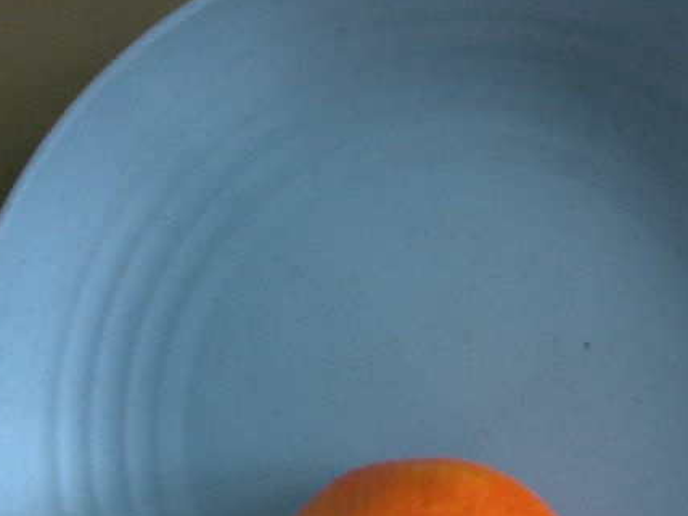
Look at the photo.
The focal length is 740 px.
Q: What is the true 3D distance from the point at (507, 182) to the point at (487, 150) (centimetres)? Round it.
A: 1 centimetre
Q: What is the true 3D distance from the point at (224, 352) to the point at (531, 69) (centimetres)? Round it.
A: 10 centimetres
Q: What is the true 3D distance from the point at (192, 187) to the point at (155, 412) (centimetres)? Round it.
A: 6 centimetres
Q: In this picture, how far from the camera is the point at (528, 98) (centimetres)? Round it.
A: 17 centimetres
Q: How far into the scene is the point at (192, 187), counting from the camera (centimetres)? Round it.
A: 18 centimetres
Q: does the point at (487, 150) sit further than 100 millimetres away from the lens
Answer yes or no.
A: yes
